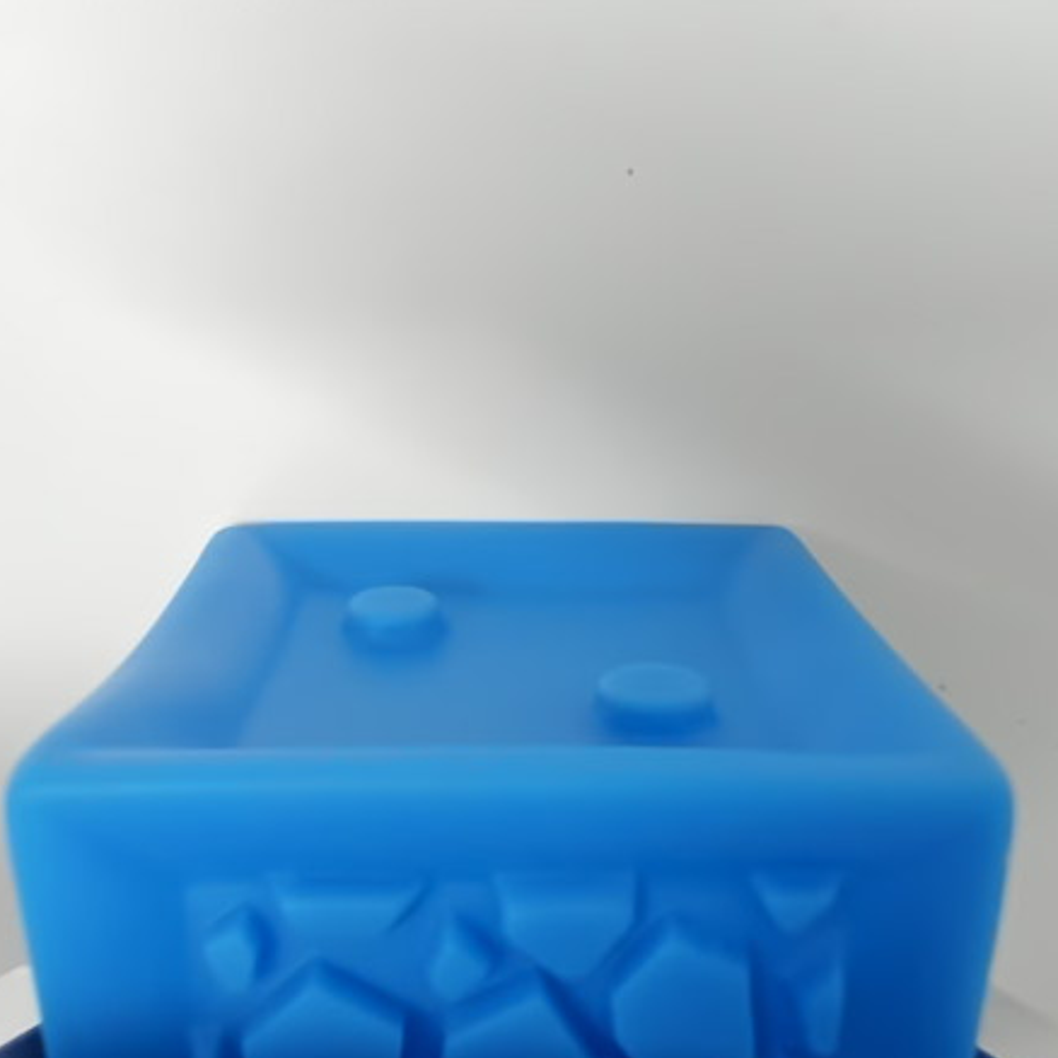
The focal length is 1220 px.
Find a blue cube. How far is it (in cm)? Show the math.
Position in the image: (440, 815)
Edges: (13, 838), (1008, 838)
Apparent size = 1008 − 13 = 995 px
Actual size ≈ 5.6 cm
Distance from the camera = focal length × actual size / apparent size = 1220 × 5.6 / 995 = 6.9 cm
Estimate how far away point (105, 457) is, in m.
0.112
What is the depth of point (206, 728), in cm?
7.4
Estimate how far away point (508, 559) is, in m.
0.103
